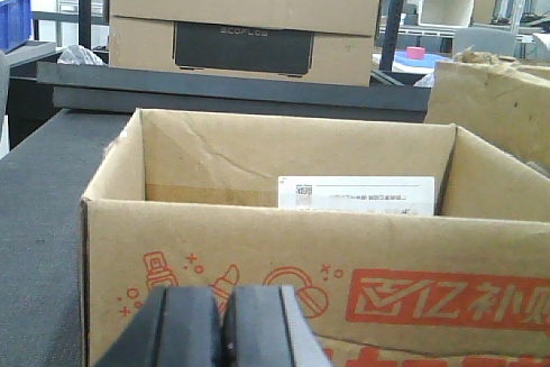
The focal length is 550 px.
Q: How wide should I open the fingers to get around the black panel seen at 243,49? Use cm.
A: 7.3 centimetres.
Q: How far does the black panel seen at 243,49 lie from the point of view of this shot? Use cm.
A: 97.3 centimetres.
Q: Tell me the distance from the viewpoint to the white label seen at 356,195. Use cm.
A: 35.7 centimetres.
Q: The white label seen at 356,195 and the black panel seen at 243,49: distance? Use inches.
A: 25.8 inches.
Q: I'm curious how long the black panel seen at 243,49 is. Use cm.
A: 24.1 centimetres.
